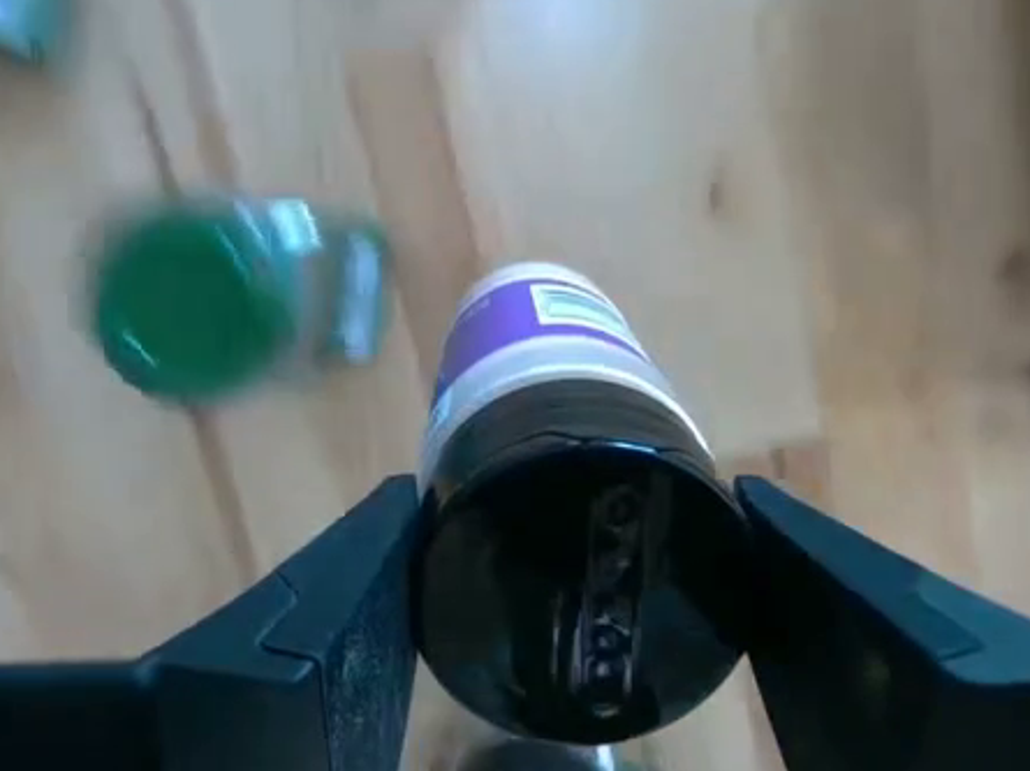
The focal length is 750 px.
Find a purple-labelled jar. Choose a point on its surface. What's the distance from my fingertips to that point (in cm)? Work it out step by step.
Where the fingertips would meet: at (579, 508), depth ~ 10.9 cm
Purple-labelled jar: at (549, 461), depth ~ 8.7 cm
Forward = object depth - fingertip depth = 8.7 - 10.9 = -2.2 cm
Right of the fingertips ~ -0.6 cm
Down from the fingertips ~ -0.9 cm
Distance = sqrt(forward**2 + right**2 + down**2) = sqrt((-2.2)**2 + (-0.6)**2 + (-0.9)**2) = 2.5 cm
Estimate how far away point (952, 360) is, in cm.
25.6
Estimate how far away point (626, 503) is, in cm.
8.9
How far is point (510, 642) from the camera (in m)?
0.093
